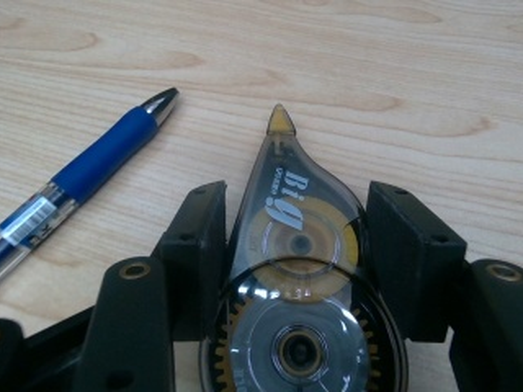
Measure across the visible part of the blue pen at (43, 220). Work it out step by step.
Physical span ≈ 1.1 cm
Endpoints: (26, 202), (53, 231)
Apparent span = √((53 − 26)² + (231 − 202)²) = 40 px
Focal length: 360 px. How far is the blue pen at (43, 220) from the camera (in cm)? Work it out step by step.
Depth = focal length × physical span / apparent span = 360 × 1.1 / 40 = 9.9 cm
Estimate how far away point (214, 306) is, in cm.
7.7
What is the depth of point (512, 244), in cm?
11.0
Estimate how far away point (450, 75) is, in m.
0.15
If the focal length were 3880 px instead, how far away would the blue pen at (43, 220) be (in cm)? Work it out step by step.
Depth = focal length × physical span / apparent span = 3880 × 1.1 / 40 = 106.7 cm
